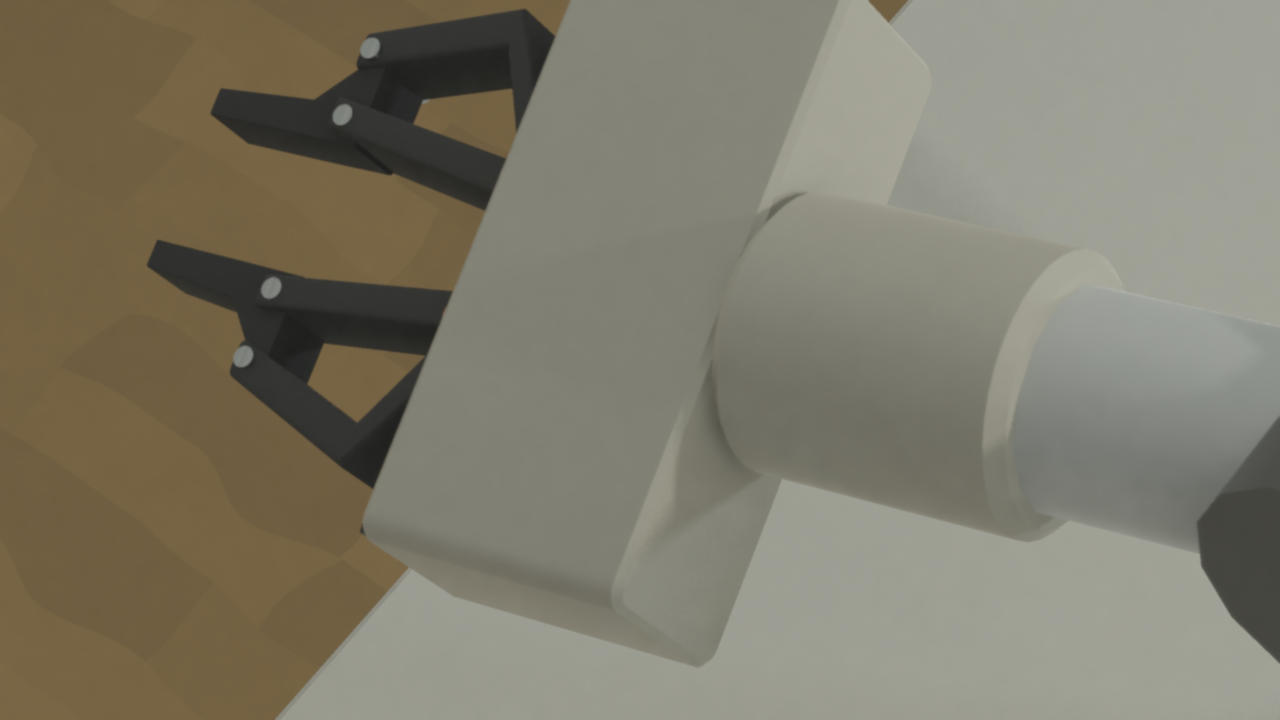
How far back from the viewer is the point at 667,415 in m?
0.802

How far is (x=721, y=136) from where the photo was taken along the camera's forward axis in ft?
2.687

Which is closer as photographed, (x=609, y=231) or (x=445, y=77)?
(x=609, y=231)

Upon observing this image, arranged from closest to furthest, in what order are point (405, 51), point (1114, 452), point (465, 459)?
point (1114, 452)
point (465, 459)
point (405, 51)

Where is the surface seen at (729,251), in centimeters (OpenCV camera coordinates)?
(1.7, -2.0, 80.9)

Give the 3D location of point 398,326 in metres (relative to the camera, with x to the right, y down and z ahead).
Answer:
(-0.048, -0.007, 0.854)

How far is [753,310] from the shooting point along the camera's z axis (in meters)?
0.796

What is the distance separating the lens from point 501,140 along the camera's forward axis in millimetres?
2410

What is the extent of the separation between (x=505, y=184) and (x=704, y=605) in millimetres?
90

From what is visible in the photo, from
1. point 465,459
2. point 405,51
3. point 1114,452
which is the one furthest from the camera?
point 405,51

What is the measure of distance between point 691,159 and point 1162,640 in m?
0.388

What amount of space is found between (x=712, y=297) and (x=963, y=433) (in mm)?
61

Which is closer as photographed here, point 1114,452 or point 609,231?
point 1114,452

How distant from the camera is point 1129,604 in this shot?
3.851ft

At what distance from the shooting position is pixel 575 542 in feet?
2.628

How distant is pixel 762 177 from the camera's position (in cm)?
81.2

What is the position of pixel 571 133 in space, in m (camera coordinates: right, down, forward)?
(-0.013, -0.044, 0.835)

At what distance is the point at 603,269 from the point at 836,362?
5.7 centimetres

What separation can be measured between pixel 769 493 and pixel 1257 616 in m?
0.113

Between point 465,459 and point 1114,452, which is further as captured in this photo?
point 465,459

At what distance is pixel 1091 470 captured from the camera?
76.7 cm

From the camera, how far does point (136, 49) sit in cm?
244.1

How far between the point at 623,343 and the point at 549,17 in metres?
1.658
